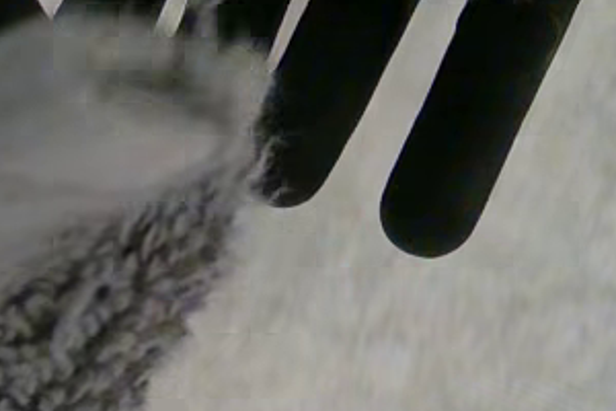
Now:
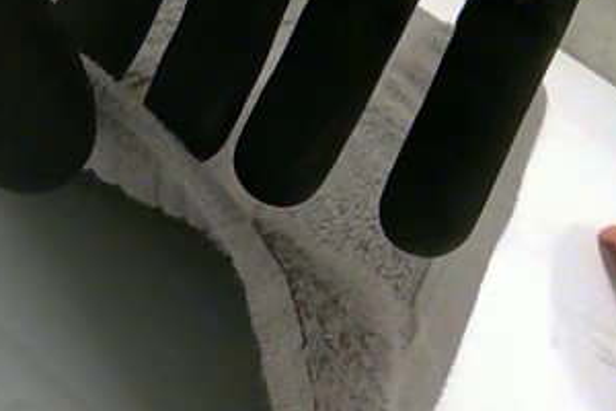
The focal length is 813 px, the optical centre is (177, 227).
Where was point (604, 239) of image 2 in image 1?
out of view
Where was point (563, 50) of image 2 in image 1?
out of view
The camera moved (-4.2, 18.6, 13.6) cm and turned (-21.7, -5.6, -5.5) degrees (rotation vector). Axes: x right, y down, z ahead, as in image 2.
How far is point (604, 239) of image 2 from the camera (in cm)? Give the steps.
Same point in image 1: out of view, so can't triangulate
Depth by eye ≈ 31.1 cm
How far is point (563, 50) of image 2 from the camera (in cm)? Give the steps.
Same point in image 1: out of view, so can't triangulate
Depth by eye ≈ 58.3 cm
